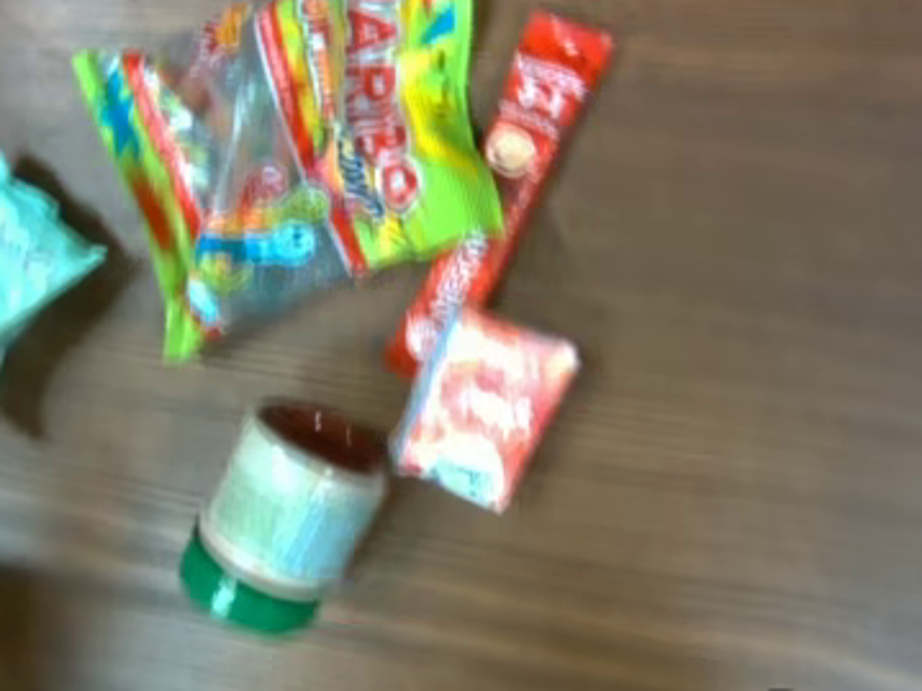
To pick up the red packet at [499, 371], how wide is it across?
A) 55 millimeters B) 32 millimeters C) 18 millimeters D) 96 millimeters
A

camera to the teal plastic wipes packet at [3, 260] distance pls
A) 371 millimeters B) 94 millimeters C) 187 millimeters D) 47 millimeters
A

How far apart are the teal plastic wipes packet at [3, 260] and the red packet at [499, 371] in real space, point to point?
A) 223 millimeters B) 49 millimeters C) 475 millimeters D) 105 millimeters
A

